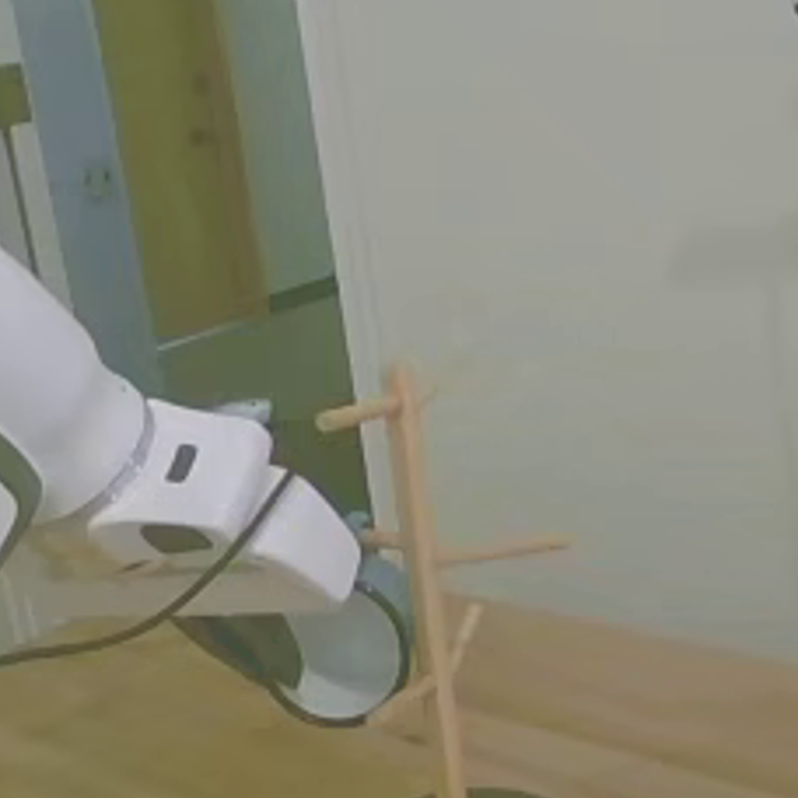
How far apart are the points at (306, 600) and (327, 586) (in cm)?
2.2
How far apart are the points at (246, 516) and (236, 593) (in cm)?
7.5
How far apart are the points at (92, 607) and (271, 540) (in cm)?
15.9
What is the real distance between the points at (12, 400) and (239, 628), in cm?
21.5
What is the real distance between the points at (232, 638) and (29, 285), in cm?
25.2
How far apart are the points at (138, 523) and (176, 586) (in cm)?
8.5
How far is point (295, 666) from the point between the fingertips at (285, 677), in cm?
1.4
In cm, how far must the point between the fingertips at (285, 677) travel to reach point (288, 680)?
1.9
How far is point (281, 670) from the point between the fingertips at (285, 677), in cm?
2.8
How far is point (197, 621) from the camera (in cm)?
75.4
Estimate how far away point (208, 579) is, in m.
0.698
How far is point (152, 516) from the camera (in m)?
0.636
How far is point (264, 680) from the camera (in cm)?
79.4
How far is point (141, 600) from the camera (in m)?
0.733
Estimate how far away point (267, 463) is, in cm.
67.2
